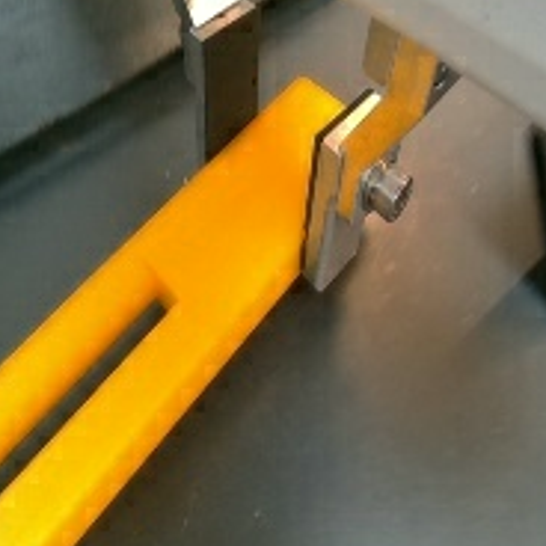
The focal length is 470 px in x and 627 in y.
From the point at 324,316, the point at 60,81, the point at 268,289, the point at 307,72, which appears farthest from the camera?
the point at 307,72

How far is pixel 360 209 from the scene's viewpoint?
0.398 feet

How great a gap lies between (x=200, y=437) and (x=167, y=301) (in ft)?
0.10

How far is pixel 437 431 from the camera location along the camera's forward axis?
132mm

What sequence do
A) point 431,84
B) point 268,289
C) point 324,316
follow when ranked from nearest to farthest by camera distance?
point 431,84 < point 268,289 < point 324,316

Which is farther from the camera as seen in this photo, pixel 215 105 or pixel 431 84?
pixel 215 105

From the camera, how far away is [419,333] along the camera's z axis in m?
0.15

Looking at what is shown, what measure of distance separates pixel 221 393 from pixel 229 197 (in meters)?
0.04

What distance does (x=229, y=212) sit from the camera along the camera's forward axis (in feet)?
0.44

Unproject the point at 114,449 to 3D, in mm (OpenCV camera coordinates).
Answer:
(-36, 30, 102)

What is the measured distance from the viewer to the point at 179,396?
112 millimetres

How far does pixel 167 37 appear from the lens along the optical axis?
0.19 m

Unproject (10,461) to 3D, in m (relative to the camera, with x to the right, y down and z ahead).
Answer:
(-0.074, 0.040, 0.124)

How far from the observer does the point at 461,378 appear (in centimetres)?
14.0

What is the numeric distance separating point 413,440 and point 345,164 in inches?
2.46

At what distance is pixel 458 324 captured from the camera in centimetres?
14.8

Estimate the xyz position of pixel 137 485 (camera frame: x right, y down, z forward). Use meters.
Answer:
(-0.037, 0.043, 0.123)

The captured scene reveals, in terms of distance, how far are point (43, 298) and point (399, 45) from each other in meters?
0.12

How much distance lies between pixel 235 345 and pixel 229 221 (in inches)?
1.05

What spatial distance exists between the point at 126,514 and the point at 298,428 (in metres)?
0.05

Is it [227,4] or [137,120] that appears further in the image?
[137,120]

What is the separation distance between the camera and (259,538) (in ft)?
0.39
